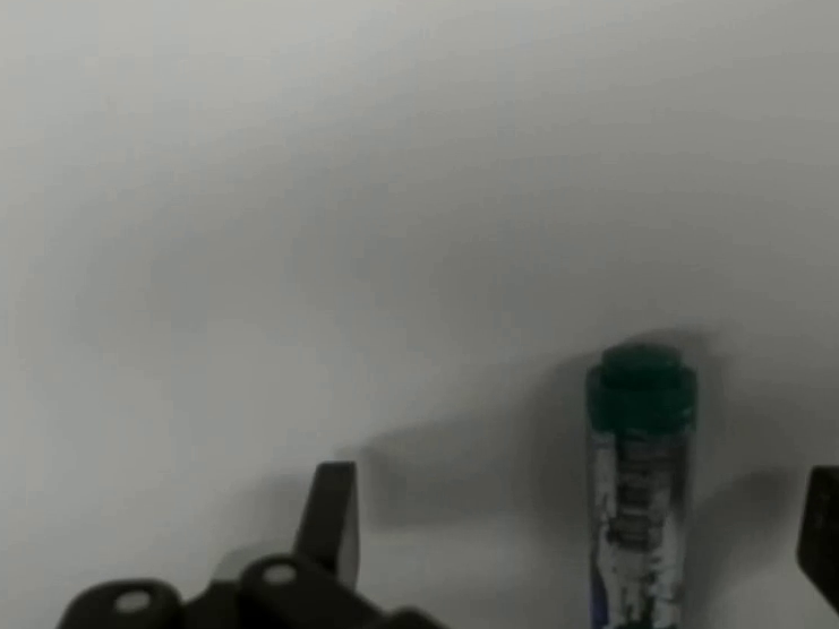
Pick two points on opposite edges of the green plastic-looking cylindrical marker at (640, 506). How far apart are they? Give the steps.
Physical size ≈ 1.7 cm
Edge pixels: (591, 506), (686, 506)
Size in pixels = 686 - 591 = 95 px
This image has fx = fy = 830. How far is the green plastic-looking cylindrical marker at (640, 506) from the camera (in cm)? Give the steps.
Distance = focal length * physical size / size in pixels = 830 * 1.7 / 95 = 14.9 cm
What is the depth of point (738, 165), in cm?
14.6
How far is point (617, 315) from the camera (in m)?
0.156
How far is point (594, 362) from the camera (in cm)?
15.9
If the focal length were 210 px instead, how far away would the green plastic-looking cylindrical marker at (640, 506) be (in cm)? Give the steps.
Distance = focal length * physical size / size in pixels = 210 * 1.7 / 95 = 3.8 cm
